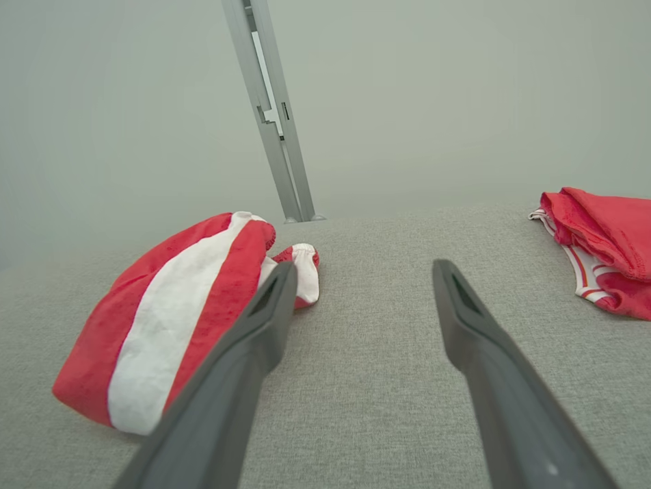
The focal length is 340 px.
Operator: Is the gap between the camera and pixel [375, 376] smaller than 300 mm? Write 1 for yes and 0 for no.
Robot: 1
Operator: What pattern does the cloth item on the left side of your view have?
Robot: It has broad red and white stripes.
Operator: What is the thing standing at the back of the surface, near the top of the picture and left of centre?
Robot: It is a grey metal post with slots in it, which looks tilted in this view.
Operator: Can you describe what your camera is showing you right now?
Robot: My two grey gripper fingers reach over a grey fabric-like surface with a red and white striped cloth item on the left, a folded red cloth with some white on the right, and a metal post in front of a pale backdrop.
